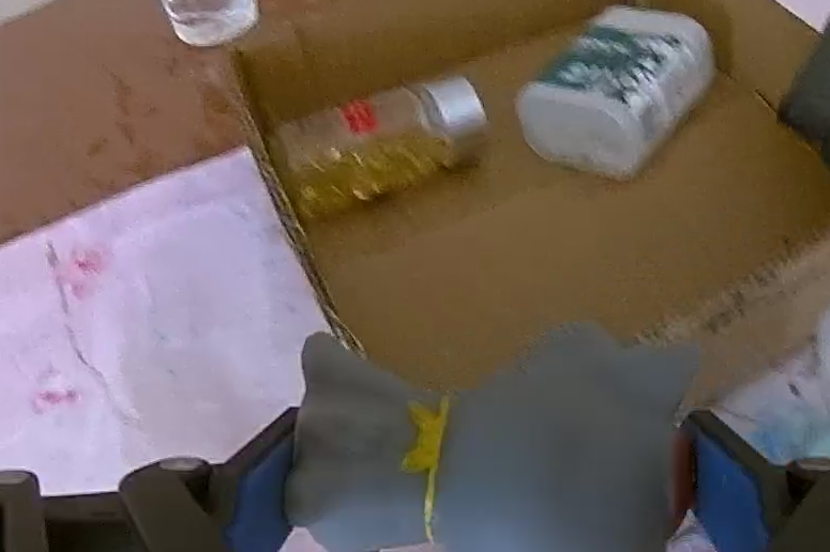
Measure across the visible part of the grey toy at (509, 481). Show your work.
Actual size ≈ 6.1 cm
Edge pixels: (290, 476), (672, 486)
Size in the image = √((672 - 290)² + (486 - 476)²) = 382 px
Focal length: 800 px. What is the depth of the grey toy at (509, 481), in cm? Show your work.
Distance from the camera = focal length × actual size / size in the image = 800 × 6.1 / 382 = 12.8 cm
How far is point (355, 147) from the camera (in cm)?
34.7
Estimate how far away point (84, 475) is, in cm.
29.2
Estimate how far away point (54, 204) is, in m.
0.409
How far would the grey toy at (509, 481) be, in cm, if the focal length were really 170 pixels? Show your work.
Distance from the camera = focal length × actual size / size in the image = 170 × 6.1 / 382 = 2.7 cm
